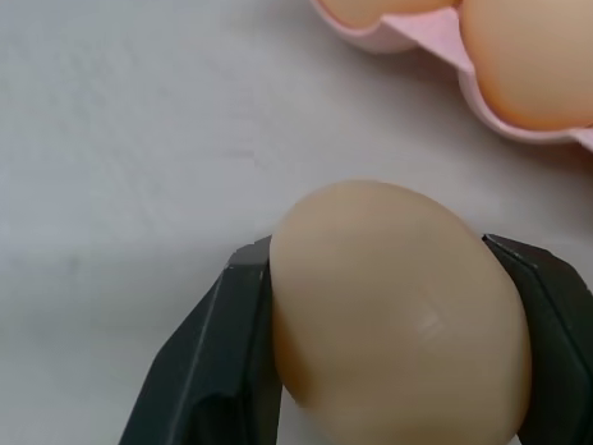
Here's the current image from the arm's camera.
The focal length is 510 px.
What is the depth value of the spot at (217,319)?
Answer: 0.072 m
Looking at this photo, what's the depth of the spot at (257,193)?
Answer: 0.128 m
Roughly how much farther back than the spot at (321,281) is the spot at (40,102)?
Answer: 0.063 m
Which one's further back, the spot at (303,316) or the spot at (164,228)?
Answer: The spot at (164,228)
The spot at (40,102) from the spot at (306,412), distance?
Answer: 0.111 m
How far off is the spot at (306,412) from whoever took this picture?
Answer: 0.079 m
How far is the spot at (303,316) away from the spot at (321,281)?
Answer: 0.006 m
